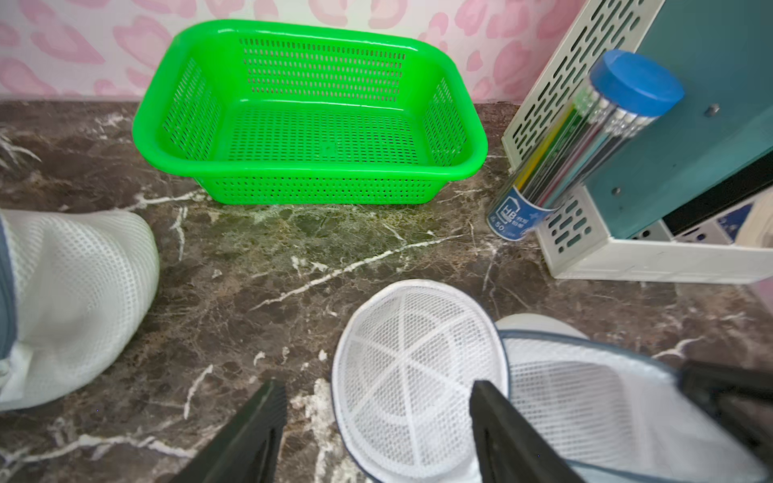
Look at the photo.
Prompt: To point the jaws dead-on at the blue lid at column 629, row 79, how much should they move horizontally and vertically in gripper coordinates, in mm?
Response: Go 197 mm to the right and 98 mm up.

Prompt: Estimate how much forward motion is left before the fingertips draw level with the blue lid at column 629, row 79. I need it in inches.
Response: About 7.0 in, forward only.

